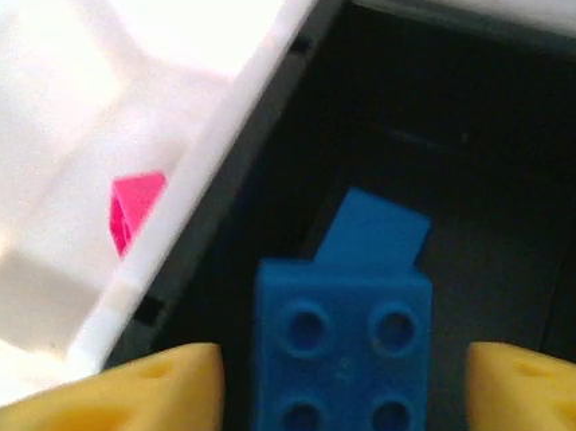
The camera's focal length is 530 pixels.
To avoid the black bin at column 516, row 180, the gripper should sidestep left.
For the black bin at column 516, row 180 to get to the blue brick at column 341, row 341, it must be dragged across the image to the left.
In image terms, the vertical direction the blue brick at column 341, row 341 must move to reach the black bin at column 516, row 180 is up.
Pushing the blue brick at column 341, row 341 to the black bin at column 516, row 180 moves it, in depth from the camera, farther
